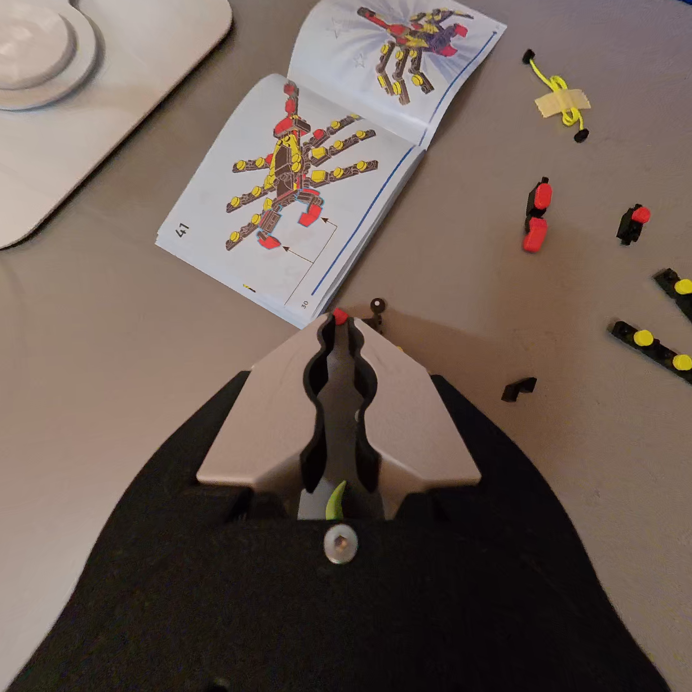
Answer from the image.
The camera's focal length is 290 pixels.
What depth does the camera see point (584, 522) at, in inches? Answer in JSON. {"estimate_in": 5.5}
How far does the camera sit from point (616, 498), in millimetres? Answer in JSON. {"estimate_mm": 143}
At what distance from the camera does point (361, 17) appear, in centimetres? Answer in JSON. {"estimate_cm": 17.9}
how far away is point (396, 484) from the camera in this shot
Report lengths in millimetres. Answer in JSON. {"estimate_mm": 69}
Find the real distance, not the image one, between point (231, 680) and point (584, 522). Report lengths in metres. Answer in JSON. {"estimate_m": 0.172}
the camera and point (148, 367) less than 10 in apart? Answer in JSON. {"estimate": true}
